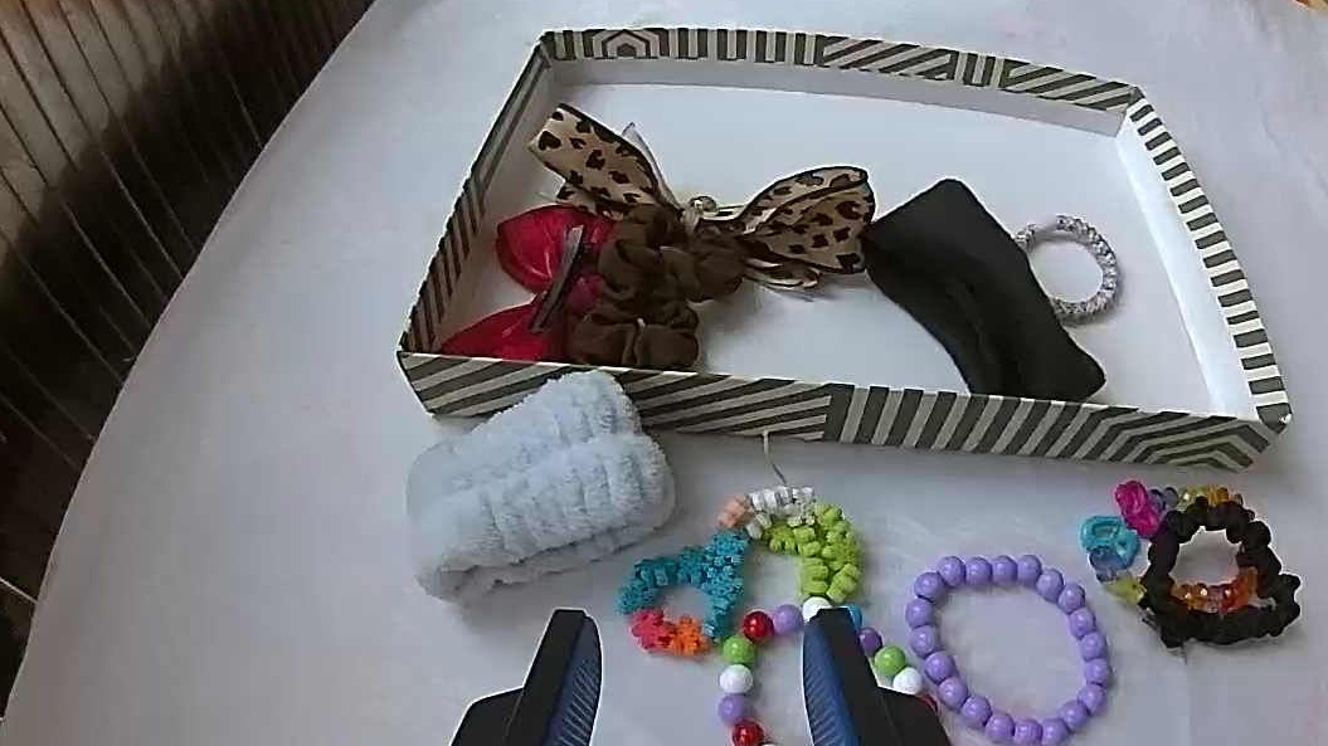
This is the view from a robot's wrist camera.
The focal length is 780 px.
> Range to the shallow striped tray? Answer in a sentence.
The z-distance from the camera to the shallow striped tray is 260 millimetres.
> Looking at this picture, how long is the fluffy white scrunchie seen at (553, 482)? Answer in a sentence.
At full length, the fluffy white scrunchie seen at (553, 482) measures close to 78 millimetres.
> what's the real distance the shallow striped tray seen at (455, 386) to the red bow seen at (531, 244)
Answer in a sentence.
The estimated distance from the red bow seen at (531, 244) to the shallow striped tray seen at (455, 386) is 80 millimetres.
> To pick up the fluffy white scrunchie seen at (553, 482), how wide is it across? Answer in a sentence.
The real width of the fluffy white scrunchie seen at (553, 482) is roughly 52 millimetres.
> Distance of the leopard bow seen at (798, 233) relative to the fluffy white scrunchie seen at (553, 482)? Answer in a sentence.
Measured point to point, the fluffy white scrunchie seen at (553, 482) and the leopard bow seen at (798, 233) are 150 millimetres apart.
